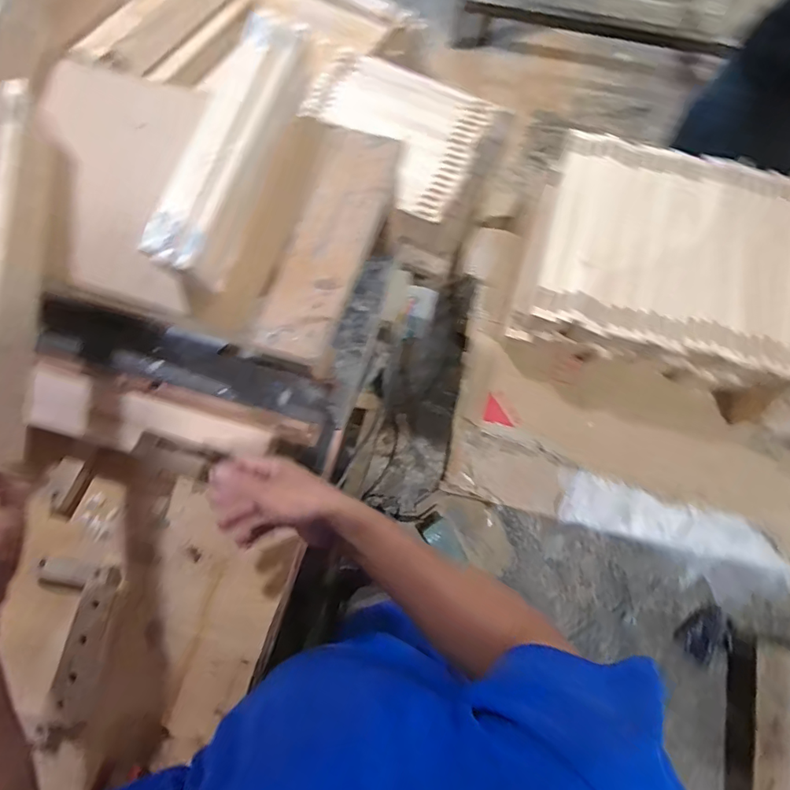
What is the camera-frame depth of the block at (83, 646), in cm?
56.0
